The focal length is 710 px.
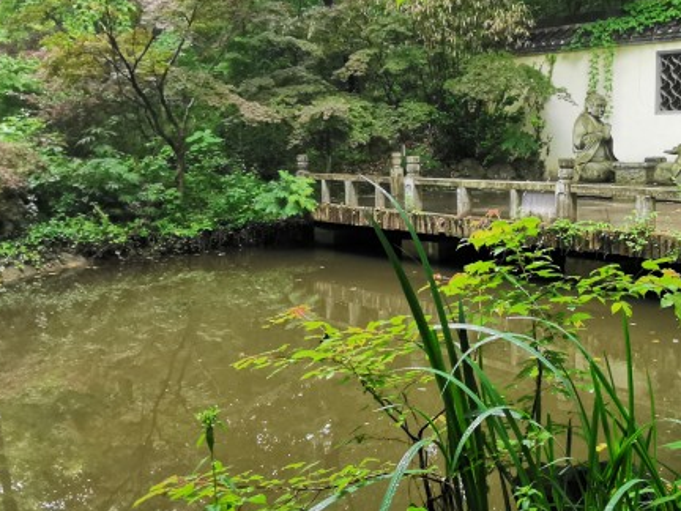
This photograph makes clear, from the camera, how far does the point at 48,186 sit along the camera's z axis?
950 cm

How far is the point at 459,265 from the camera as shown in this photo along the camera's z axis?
7767mm

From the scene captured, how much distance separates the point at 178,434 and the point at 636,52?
29.3 feet

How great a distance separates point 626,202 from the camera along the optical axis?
7422 mm

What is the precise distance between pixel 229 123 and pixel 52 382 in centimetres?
608

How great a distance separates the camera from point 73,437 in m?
4.17

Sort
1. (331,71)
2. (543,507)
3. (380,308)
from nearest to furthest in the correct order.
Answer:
(543,507)
(380,308)
(331,71)

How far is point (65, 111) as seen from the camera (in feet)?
32.3

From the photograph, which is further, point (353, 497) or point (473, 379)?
point (353, 497)

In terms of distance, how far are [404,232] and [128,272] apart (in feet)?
10.1

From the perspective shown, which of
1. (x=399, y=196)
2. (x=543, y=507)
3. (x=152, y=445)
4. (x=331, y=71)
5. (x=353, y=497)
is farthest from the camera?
(x=331, y=71)

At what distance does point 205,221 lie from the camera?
31.1 ft

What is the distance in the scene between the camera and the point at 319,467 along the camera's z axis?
10.6ft

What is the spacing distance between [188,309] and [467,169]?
5997 millimetres

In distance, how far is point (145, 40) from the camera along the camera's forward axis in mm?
8991

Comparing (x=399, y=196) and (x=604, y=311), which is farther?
(x=399, y=196)

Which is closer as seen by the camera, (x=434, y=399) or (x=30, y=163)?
(x=434, y=399)

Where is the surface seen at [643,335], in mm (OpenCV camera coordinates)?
(2273, 604, 5035)

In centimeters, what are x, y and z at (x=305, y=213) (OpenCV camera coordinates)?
(-40, -55, 957)

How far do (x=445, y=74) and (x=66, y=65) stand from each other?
15.8 ft

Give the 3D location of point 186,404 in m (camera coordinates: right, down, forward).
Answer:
(-0.86, 0.87, 4.48)

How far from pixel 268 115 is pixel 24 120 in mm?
3031

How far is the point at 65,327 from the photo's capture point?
254 inches
